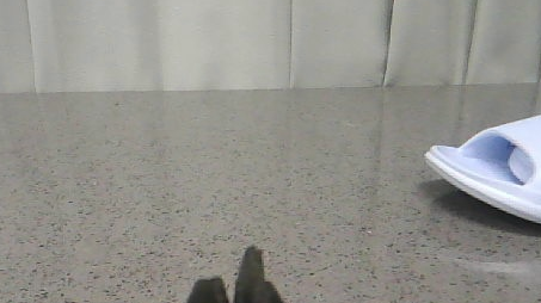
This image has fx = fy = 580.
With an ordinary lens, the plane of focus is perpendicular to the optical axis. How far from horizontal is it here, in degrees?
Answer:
About 72°.
